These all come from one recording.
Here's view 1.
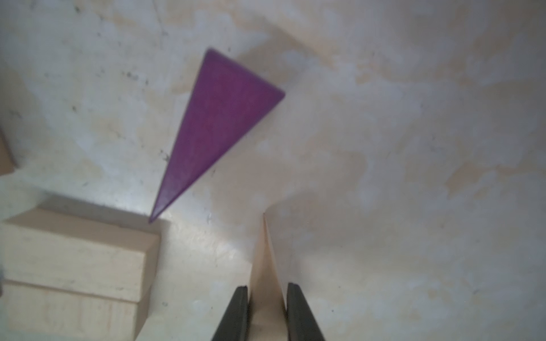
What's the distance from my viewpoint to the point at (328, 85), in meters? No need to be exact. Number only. 0.08
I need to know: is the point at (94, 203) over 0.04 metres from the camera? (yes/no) Yes
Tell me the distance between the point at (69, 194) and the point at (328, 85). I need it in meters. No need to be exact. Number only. 0.13
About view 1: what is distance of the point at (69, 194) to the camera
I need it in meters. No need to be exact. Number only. 0.09
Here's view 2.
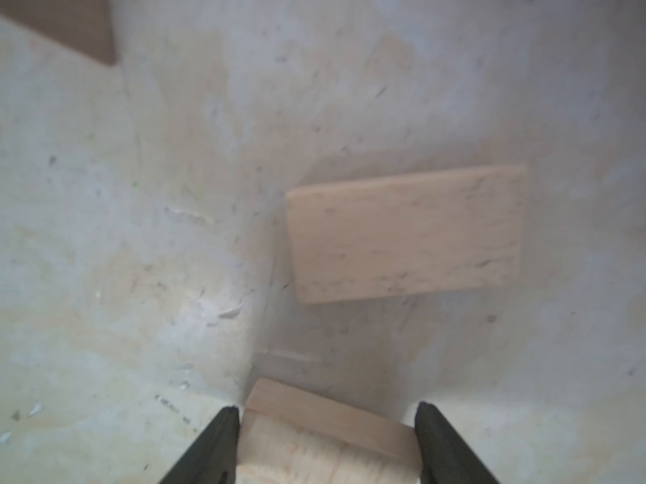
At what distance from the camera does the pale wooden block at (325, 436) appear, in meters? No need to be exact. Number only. 0.08
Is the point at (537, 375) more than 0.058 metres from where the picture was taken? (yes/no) Yes
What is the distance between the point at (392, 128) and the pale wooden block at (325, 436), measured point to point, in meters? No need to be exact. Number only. 0.09
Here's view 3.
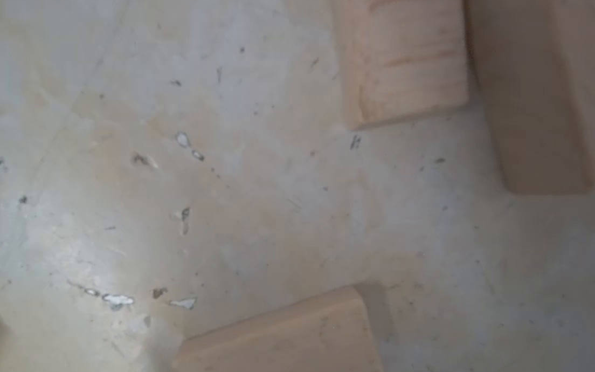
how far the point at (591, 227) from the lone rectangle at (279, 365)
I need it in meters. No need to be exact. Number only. 0.10
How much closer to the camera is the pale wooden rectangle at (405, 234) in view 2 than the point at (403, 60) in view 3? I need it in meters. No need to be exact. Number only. 0.04
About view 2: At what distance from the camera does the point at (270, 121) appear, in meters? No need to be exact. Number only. 0.07
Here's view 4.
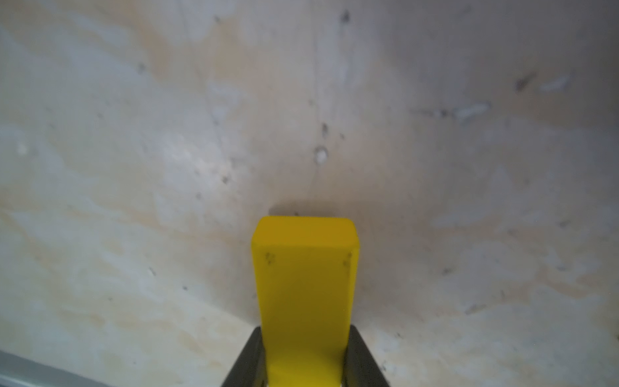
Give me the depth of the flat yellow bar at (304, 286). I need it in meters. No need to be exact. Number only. 0.06
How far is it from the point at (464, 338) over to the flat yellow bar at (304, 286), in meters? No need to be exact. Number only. 0.09
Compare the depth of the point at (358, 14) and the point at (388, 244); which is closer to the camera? point at (358, 14)
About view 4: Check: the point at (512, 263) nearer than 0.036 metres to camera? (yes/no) No
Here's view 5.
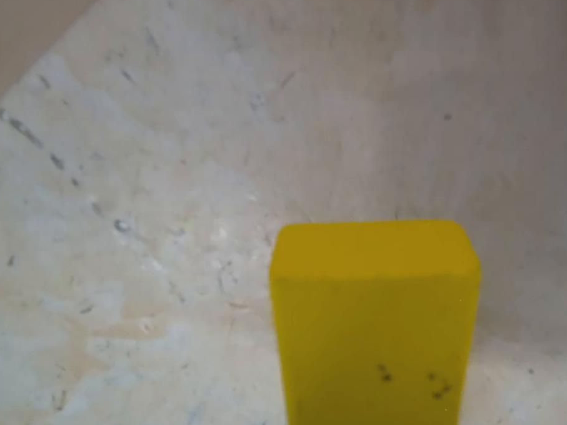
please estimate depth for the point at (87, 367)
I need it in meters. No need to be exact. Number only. 0.13
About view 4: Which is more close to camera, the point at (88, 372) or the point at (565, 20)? point at (565, 20)
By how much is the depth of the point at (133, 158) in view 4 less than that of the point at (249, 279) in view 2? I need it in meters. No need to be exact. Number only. 0.02
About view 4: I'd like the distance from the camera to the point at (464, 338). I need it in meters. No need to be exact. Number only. 0.10
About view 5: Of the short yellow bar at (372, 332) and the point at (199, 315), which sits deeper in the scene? point at (199, 315)
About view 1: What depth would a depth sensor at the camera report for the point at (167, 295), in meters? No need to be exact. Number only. 0.11
